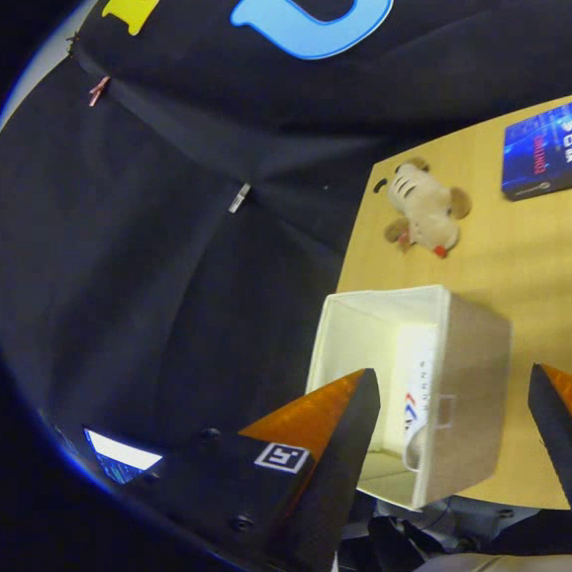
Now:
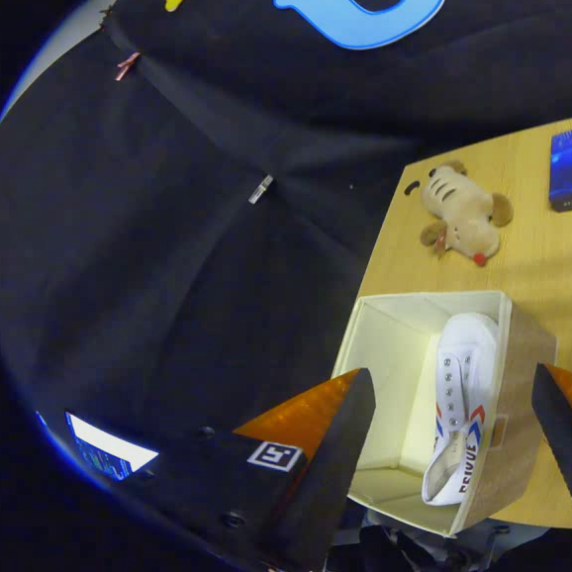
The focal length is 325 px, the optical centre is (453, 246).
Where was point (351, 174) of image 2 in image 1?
[325, 176]
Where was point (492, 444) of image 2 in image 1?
[440, 423]
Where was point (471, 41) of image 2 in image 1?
[422, 41]
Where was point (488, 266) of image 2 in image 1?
[448, 258]
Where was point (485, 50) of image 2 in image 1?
[436, 49]
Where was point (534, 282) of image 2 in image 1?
[491, 271]
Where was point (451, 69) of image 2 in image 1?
[406, 70]
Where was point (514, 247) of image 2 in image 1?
[471, 238]
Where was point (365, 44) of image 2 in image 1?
[321, 53]
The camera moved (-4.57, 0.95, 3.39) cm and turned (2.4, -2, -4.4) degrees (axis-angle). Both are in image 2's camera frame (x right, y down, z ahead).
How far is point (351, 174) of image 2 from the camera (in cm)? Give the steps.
Match in image 1: (325, 176)
Lens distortion: too large to triangulate
Estimated depth ≈ 96.5 cm
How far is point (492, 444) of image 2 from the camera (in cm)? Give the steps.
Match in image 1: (440, 423)
Lens distortion: too large to triangulate
Estimated depth ≈ 20.8 cm
